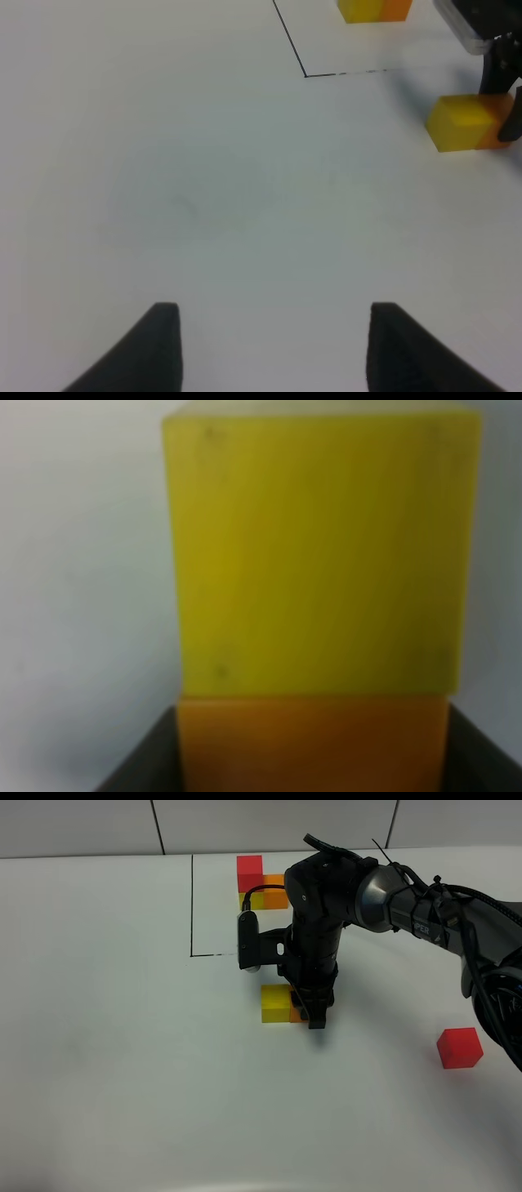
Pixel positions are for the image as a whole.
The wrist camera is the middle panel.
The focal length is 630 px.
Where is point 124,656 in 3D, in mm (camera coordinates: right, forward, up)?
(-29, 135, -13)

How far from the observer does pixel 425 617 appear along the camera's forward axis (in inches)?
3.90

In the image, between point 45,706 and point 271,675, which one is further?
point 45,706

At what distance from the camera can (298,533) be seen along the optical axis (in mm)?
95

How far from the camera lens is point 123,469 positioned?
120 millimetres

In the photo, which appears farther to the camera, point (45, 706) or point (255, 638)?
point (45, 706)

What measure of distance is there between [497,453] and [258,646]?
6.0cm

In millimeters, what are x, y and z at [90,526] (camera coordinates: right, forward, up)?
(-33, 124, 14)

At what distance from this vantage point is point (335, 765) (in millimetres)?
109

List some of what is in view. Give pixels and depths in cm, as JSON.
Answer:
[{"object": "orange cube", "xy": [310, 760], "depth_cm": 10.8}]

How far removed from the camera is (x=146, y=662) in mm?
136

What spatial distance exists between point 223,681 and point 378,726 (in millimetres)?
27

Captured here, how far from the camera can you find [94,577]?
0.418 feet

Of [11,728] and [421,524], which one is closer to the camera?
[421,524]

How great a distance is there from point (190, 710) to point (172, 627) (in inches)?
1.25

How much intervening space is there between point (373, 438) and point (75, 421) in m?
0.058

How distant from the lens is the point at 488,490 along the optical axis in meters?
0.122

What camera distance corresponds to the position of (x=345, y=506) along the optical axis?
9.3 centimetres
